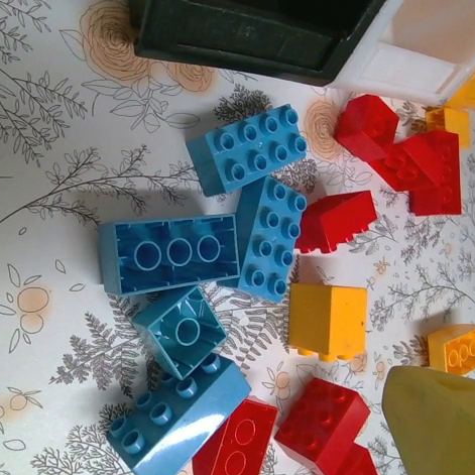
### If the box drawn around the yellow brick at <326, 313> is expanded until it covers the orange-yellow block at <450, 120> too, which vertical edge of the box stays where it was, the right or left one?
Left

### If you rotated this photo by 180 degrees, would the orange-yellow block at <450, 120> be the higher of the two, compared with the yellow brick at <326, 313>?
No

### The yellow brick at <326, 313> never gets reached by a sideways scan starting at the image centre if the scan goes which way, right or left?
Left

